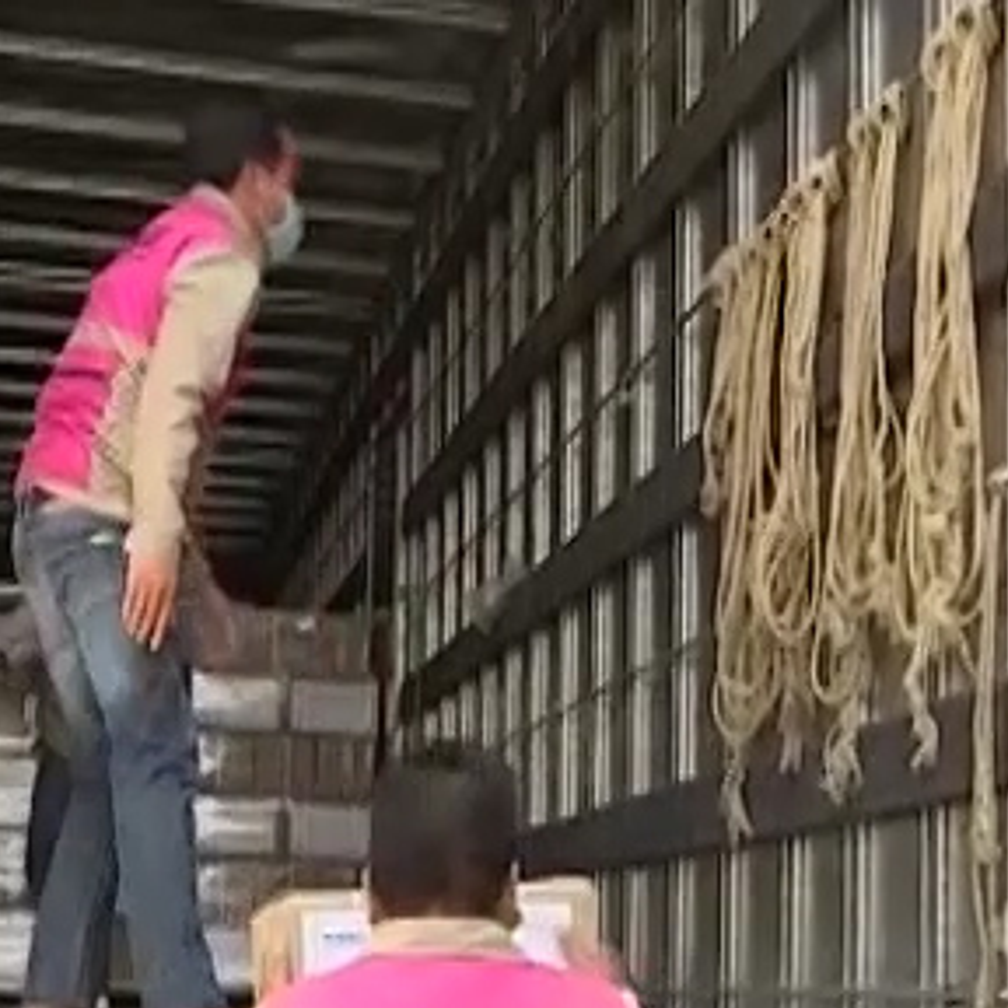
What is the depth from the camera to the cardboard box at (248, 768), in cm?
935.2
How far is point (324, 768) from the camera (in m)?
9.422
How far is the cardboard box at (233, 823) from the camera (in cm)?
919.5
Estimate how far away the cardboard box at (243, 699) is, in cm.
939.1
